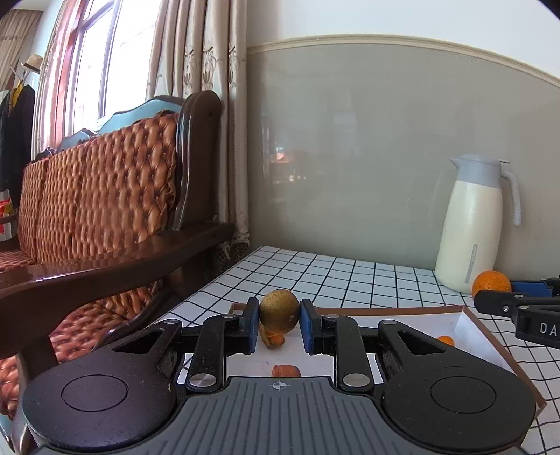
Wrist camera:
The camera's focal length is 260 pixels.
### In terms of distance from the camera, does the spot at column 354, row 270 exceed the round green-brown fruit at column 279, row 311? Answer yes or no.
yes

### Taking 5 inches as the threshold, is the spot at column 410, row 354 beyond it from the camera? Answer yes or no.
no

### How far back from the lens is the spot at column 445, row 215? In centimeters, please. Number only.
52.7

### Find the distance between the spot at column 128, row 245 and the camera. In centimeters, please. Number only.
56.6

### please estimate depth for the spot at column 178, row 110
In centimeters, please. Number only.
57.9

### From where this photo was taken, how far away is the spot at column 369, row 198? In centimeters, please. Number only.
59.0

